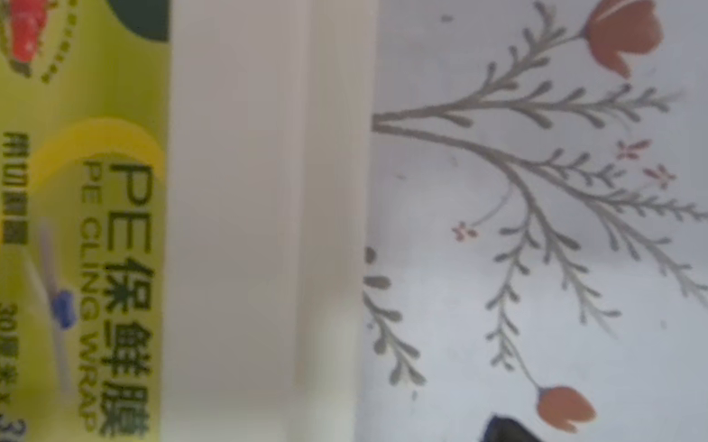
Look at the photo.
**Which of the spot at column 31, row 100 and the spot at column 484, row 53 is at the front, depth-wise?**
spot at column 31, row 100

**Tell me the distance from the viewpoint to the spot at column 372, row 140. Measure in meters. Just the number.**
0.131

**Work out how far the spot at column 156, row 439 is from the camera's viewpoint. Measure in meters. Just the number.**
0.102

**Who's closer to the camera, the spot at column 66, row 194 or the spot at column 480, row 372?**
spot at column 66, row 194

**Distance of the spot at column 168, row 195 from the lens, in meters? Just the number.**
0.093

**How much distance lies between the spot at column 372, row 140 and the spot at column 66, row 194, point to point, in meters? Just the number.**
0.066

